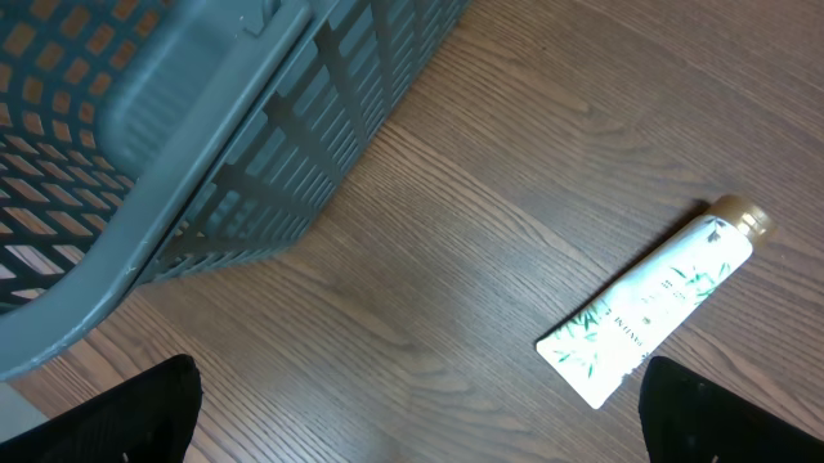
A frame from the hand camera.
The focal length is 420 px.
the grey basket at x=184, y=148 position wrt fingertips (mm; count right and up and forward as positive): (-76, 36, 66)
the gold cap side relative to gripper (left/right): right
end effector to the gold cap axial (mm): 251
